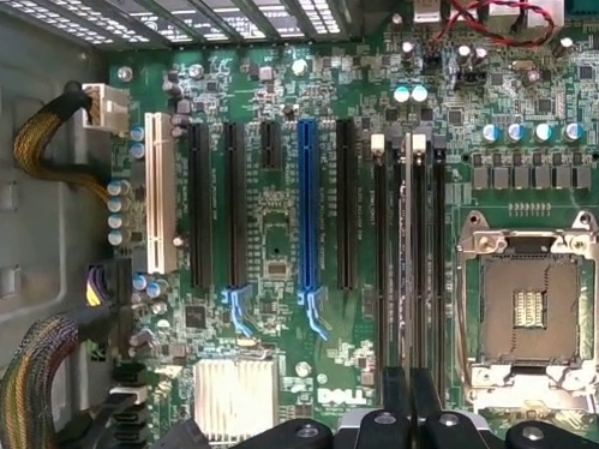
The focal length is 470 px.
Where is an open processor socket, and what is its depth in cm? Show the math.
Location: (533, 306)
Edges: (530, 231), (530, 409)
Span in pixels = 409 - 231 = 178 px
Physical span ≈ 9.4 cm
Depth = focal length · physical span / span in pixels = 470 · 9.4 / 178 = 24.8 cm
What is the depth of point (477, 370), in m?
0.249
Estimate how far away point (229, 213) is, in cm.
25.4
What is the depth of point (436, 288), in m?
0.252
